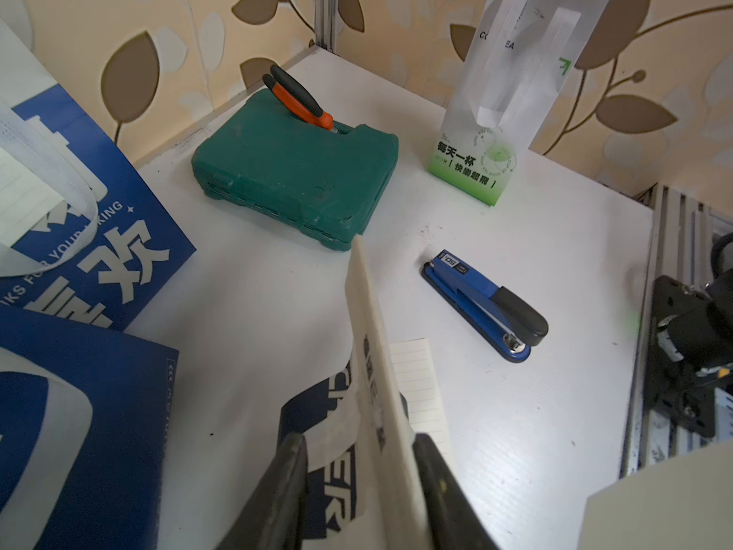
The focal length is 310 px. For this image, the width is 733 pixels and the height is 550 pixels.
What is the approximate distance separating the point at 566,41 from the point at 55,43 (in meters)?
0.56

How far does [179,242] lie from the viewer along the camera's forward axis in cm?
35.7

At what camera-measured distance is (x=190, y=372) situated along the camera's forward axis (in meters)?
0.33

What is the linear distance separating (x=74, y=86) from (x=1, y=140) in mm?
218

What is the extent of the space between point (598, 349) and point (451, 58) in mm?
551

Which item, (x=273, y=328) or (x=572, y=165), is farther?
(x=572, y=165)

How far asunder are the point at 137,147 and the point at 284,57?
348 millimetres

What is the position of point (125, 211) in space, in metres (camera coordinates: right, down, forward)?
(-0.229, -0.056, 0.290)

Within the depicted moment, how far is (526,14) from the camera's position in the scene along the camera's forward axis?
353 mm

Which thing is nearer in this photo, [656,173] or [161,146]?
[161,146]

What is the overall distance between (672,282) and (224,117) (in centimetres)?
72.5

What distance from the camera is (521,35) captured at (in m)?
0.36

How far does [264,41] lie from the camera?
0.58 m

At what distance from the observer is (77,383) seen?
0.656ft

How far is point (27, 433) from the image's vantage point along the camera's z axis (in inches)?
7.09

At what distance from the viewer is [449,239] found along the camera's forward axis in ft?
1.49

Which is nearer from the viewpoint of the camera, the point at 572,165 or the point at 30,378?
the point at 30,378

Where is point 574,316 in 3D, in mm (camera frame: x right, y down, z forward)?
(273, 51, 418)

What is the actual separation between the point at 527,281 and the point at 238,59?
592mm

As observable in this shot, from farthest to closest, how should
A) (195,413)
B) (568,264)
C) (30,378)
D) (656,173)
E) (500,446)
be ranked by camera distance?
(656,173) → (568,264) → (500,446) → (195,413) → (30,378)

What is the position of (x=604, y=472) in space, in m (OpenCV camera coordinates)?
(0.246, 0.191, 0.331)

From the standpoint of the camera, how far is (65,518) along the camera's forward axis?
0.18m

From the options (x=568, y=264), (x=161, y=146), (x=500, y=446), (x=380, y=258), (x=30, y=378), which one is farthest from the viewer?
(x=161, y=146)
